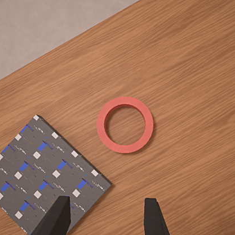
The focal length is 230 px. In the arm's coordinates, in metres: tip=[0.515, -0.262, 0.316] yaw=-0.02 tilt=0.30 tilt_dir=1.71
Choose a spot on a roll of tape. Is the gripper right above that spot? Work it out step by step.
Roll of tape: at (116, 105)
Where the gripper would land: (128, 167)
Gap right in the picture ~ -0.023 m
Gap up in the picture ~ 0.115 m
Picture right, in the arm's axes = (cos(yaw), sin(yaw)) = (cos(-0.02), sin(-0.02)) = (1.000, -0.020)
Picture up, in the arm's axes = (-sin(yaw), cos(yaw)) = (0.020, 1.000)
Move = gap right * picture right + gap up * picture up = -0.023 * (1.000, -0.020) + 0.115 * (0.020, 1.000) = (-0.021, 0.115) m
Goal = tip + move = (0.515, -0.262) + (-0.021, 0.115) = (0.494, -0.147) m
Length of the move = sqrt((-0.021)**2 + 0.115**2) = 0.117 m
Lined up (within 0.02 m)? 0.117 >= 0.02, so no
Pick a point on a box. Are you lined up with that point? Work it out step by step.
Box: at (42, 176)
Where the gripper would land: (128, 167)
Gap right in the picture ~ -0.157 m
Gap up in the picture ~ -0.019 m
Picture right, in the arm's axes = (cos(yaw), sin(yaw)) = (cos(-0.02), sin(-0.02)) = (1.000, -0.020)
Picture up, in the arm's axes = (-sin(yaw), cos(yaw)) = (0.020, 1.000)
Move = gap right * picture right + gap up * picture up = -0.157 * (1.000, -0.020) + (-0.019) * (0.020, 1.000) = (-0.157, -0.016) m
Goal = tip + move = (0.515, -0.262) + (-0.157, -0.016) = (0.358, -0.278) m
Length of the move = sqrt((-0.157)**2 + (-0.016)**2) = 0.158 m
Lined up (within 0.02 m)? 0.158 >= 0.02, so no
